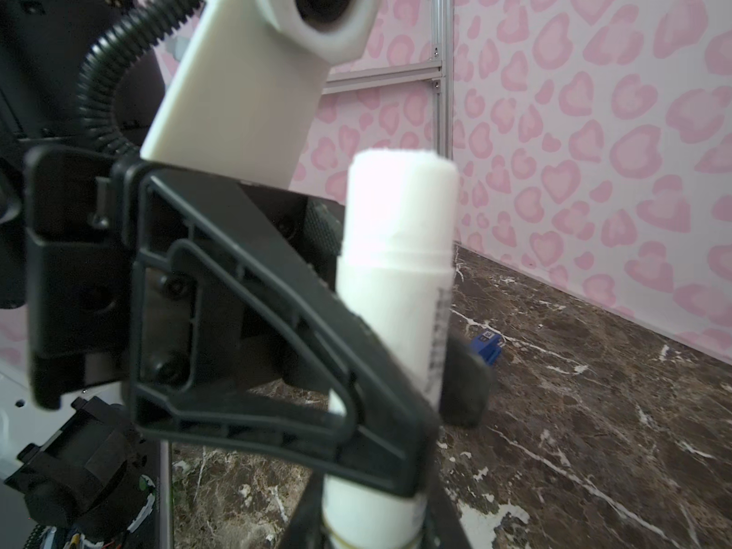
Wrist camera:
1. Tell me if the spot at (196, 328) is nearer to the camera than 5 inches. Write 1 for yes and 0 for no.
1
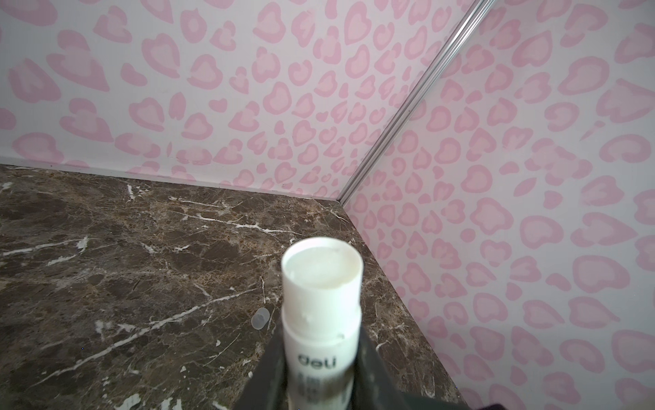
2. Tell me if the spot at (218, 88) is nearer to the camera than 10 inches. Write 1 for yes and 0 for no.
0
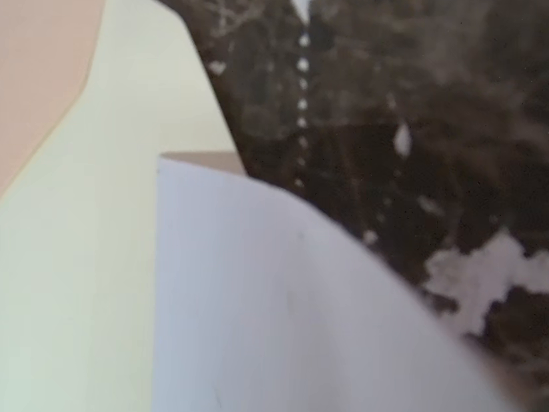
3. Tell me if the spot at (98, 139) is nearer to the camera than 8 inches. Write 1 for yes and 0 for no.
1
